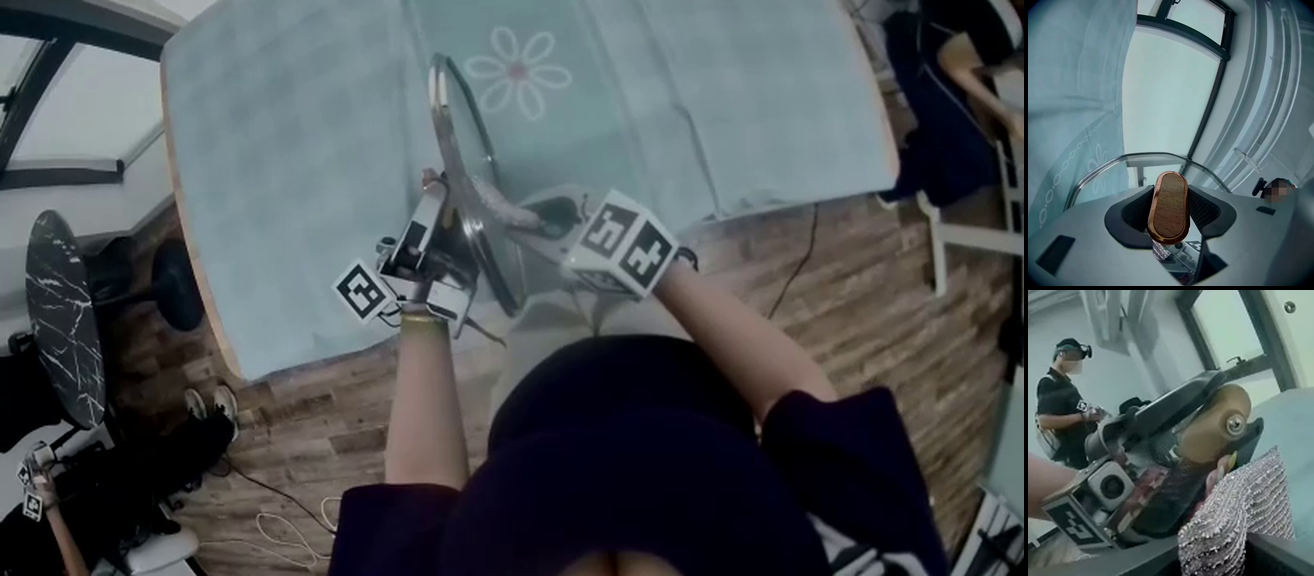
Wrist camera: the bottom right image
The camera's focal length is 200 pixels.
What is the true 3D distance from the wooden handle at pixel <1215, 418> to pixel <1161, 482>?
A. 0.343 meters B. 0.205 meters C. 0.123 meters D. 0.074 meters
D
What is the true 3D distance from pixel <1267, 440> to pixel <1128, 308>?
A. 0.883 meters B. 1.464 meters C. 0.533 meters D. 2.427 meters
D
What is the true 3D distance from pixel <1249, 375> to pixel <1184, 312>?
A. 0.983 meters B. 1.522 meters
A
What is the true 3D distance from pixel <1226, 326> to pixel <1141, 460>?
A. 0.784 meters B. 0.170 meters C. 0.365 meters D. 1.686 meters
D
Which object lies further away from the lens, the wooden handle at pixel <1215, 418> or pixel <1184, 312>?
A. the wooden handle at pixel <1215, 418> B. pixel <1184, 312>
B
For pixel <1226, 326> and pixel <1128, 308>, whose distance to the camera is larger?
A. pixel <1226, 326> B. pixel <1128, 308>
B
